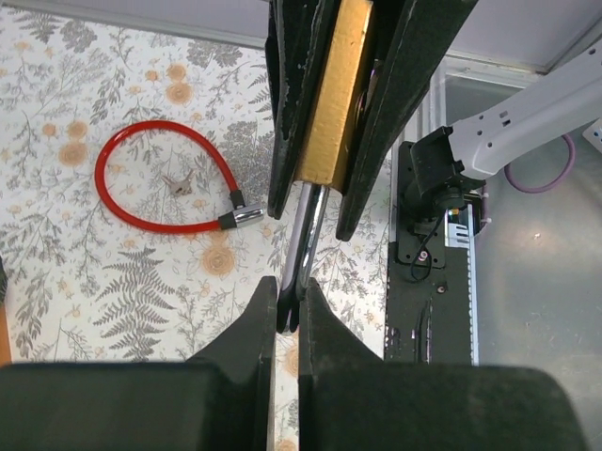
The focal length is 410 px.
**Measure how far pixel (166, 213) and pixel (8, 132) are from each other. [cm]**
26.3

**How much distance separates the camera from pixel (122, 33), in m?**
0.661

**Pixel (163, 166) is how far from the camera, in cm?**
58.6

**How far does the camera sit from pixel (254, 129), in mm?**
627

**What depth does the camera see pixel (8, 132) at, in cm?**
57.5

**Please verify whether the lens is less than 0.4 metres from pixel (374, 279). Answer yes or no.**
no

